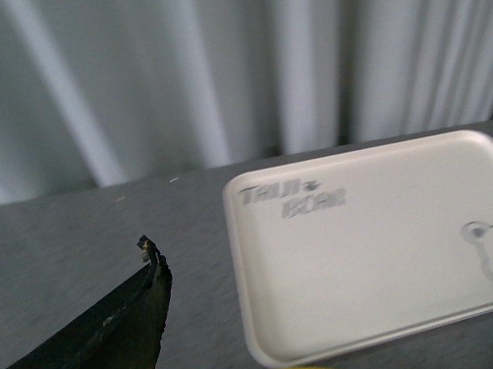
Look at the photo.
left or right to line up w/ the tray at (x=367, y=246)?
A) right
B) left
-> A
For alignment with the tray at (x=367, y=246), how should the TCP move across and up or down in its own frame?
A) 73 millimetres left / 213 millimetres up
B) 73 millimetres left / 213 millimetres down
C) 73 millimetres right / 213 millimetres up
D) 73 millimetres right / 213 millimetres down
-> D
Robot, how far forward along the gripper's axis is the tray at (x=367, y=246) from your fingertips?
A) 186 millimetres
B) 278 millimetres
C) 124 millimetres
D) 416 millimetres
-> B
